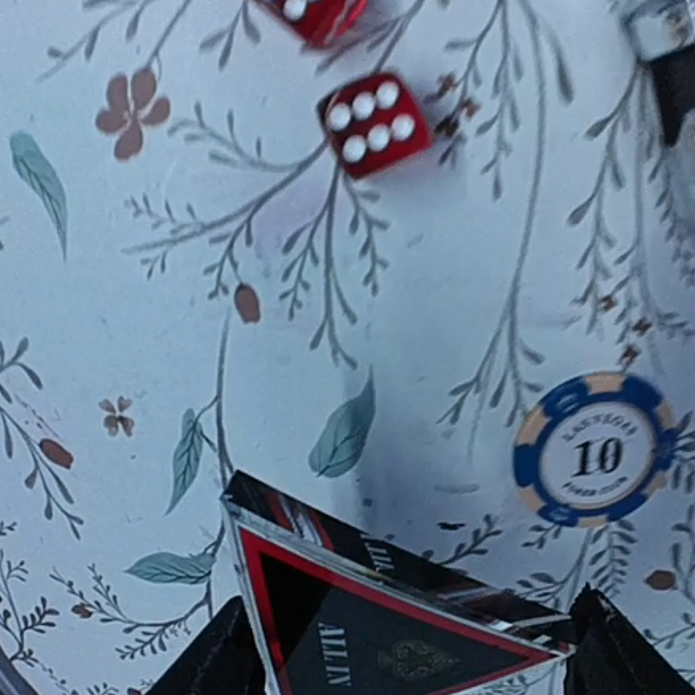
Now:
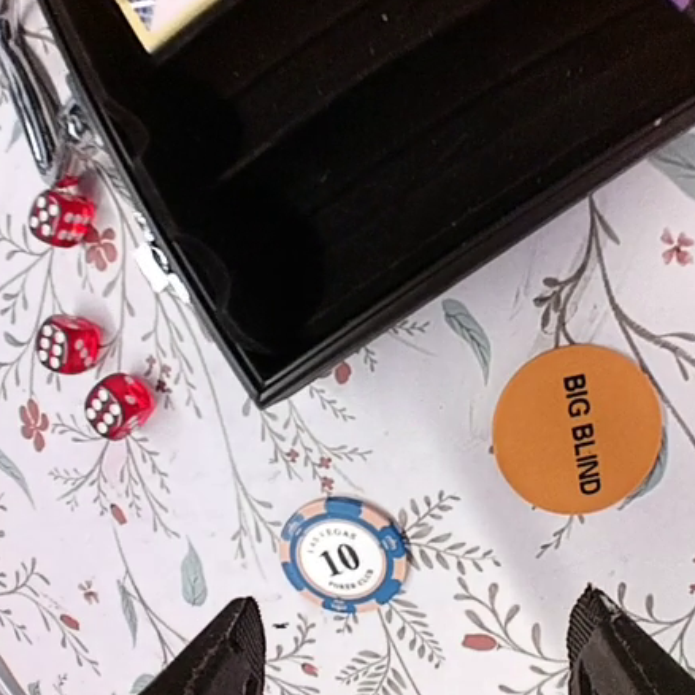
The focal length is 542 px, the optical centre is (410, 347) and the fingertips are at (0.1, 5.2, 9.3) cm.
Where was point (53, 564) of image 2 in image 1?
[62, 356]
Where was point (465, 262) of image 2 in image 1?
out of view
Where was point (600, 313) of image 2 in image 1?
out of view
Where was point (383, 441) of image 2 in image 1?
out of view
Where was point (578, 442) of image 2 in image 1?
out of view
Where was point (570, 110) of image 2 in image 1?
out of view
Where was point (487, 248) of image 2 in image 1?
out of view
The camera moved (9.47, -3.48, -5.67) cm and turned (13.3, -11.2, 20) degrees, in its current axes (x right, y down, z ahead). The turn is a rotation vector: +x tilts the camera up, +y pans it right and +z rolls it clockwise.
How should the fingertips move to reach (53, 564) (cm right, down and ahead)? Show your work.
In image 1: (62, 356)
Lens distortion: too large to triangulate
Depth by eye ≈ 17.4 cm
Right of the camera ≈ -14.5 cm
Down from the camera ≈ 8.8 cm
Offset = (right, down, depth) − fingertips = (-14.5, 8.8, 17.4) − (0.1, 5.2, 9.3) = (-14.6, 3.6, 8.1) cm
Is that point where the fingertips would close? no
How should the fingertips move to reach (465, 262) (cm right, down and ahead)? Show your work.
In image 1: out of view, so can't triangulate
Depth by eye ≈ 11.2 cm
Right of the camera = (x − centre x) × depth / focal length = (465 − 410) × 11.2 / 542 = 1.1 cm
Down from the camera = (y − centre y) × depth / focal length = (262 − 347) × 11.2 / 542 = -1.8 cm
Offset = (right, down, depth) − fingertips = (1.1, -1.8, 11.2) − (0.1, 5.2, 9.3) = (1.0, -7.0, 1.9) cm
Is that point where the fingertips would close? no
